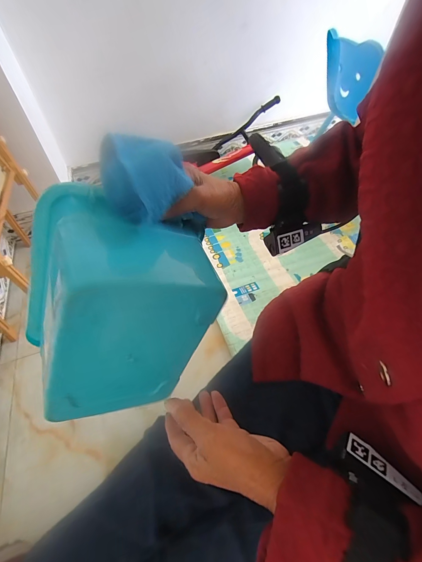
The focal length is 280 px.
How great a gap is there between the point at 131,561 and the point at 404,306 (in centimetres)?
41.4

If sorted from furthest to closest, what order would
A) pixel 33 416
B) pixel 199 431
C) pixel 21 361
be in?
pixel 21 361, pixel 33 416, pixel 199 431

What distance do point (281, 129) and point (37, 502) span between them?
5.443 feet

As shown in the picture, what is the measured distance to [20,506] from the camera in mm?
536

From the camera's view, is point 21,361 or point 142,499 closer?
point 142,499

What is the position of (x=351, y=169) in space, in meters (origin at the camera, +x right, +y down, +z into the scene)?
(0.161, -0.127, 0.316)

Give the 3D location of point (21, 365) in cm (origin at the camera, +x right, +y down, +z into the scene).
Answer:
(-49.8, 22.2, 73.0)

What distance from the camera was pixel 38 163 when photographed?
1.02m

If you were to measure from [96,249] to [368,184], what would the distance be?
0.24 meters

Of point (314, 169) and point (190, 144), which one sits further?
point (190, 144)

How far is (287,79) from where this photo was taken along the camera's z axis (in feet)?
4.21

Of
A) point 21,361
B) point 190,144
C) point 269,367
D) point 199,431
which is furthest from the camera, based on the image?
point 190,144

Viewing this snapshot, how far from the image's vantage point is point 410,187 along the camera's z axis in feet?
0.53

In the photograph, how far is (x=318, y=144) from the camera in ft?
1.05

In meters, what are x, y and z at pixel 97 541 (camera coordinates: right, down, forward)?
(-0.144, 0.330, 0.353)

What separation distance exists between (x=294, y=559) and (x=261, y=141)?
3.943 ft

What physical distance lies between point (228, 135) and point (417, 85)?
1.31m

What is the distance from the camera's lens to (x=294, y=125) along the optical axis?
4.750 ft

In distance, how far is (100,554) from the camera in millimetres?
348

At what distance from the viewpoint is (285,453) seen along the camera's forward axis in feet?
0.79

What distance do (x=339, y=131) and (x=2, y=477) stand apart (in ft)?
2.84

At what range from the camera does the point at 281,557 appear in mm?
183

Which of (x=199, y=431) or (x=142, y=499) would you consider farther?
(x=142, y=499)
